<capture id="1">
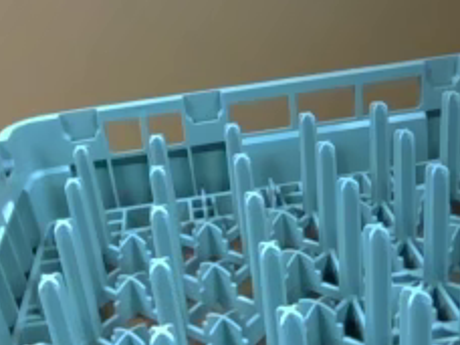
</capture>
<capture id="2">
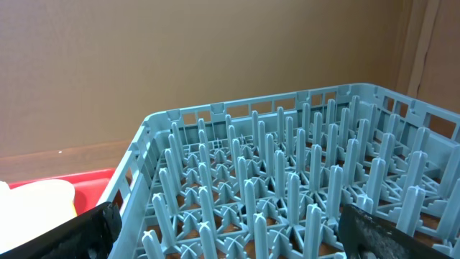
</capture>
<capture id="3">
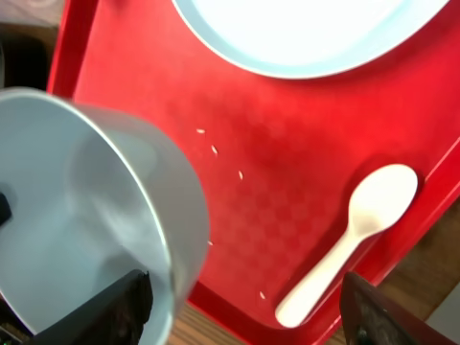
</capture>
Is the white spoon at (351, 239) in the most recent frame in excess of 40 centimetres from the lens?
No.
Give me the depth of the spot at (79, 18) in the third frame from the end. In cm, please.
56.8
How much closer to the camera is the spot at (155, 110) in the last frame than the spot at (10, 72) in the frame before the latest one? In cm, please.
27.1
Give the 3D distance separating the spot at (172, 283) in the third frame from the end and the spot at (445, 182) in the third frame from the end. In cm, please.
17.8
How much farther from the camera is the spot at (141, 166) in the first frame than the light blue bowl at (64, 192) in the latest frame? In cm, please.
32.1
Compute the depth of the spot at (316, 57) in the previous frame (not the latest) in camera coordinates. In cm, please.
59.3
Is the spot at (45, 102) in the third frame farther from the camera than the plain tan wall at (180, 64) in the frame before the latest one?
No.
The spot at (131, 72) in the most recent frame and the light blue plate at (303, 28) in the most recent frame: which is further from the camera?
spot at (131, 72) in the most recent frame
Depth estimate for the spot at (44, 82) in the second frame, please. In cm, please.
53.7
